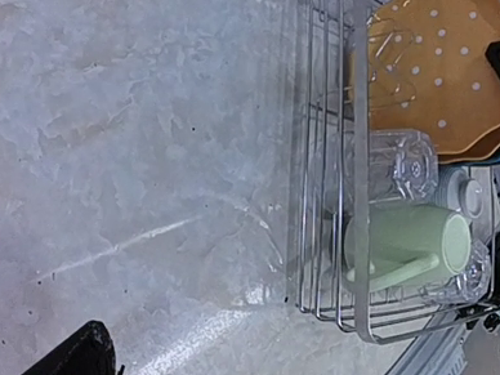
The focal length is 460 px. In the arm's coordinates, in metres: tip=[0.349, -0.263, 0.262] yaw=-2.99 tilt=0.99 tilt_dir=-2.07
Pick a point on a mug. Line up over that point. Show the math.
Mug: at (419, 242)
Going straight down, the gripper lands at: (58, 273)
Gap right in the picture ≈ 0.260 m
Gap up in the picture ≈ 0.022 m
Picture right, in the arm's axes = (cos(yaw), sin(yaw)) = (cos(-2.99), sin(-2.99)) = (-0.989, -0.151)
Picture up, in the arm's axes = (-sin(yaw), cos(yaw)) = (0.151, -0.989)
Move = gap right × picture right + gap up × picture up = 0.260 × (-0.989, -0.151) + 0.022 × (0.151, -0.989) = (-0.254, -0.061) m
Goal = tip + move = (0.349, -0.263) + (-0.254, -0.061) = (0.095, -0.324) m
Length of the move = √((-0.254)² + (-0.061)²) = 0.261 m
Lined up already (within 0.02 m)? 0.261 ≥ 0.02, so no
